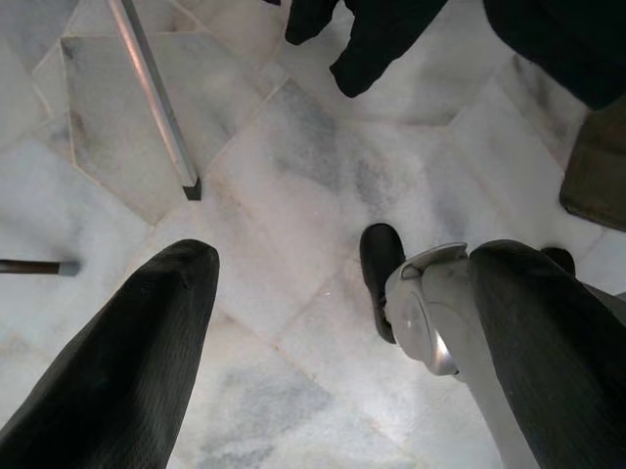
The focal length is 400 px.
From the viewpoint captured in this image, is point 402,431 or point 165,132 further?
point 402,431

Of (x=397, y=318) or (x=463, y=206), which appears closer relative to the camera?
(x=397, y=318)

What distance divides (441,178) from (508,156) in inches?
4.46

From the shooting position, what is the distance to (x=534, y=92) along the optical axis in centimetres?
62.4

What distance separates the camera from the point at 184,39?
2.055ft

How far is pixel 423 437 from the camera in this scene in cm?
63.4

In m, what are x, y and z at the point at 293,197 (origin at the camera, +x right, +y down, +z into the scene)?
(-0.033, -0.050, 0.631)

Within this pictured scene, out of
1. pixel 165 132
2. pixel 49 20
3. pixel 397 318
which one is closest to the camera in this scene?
pixel 397 318

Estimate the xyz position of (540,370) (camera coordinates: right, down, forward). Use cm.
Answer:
(4.1, 2.6, 7.0)

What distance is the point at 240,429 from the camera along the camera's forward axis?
63.6 centimetres

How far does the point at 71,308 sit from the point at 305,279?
38.6 cm

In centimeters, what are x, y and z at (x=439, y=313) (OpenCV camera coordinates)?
(8.0, 5.4, 25.0)

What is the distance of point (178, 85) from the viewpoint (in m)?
0.627

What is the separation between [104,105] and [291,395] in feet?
1.836

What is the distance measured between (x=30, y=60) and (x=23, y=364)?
1.630 ft

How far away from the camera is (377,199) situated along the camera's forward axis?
0.631 m

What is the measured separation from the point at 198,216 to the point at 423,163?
373mm

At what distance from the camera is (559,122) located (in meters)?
0.625

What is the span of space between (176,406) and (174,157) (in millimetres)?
512

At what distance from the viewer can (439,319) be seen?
249 mm

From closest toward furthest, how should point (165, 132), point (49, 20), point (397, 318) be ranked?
1. point (397, 318)
2. point (165, 132)
3. point (49, 20)

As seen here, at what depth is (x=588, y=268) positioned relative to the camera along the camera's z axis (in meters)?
0.633
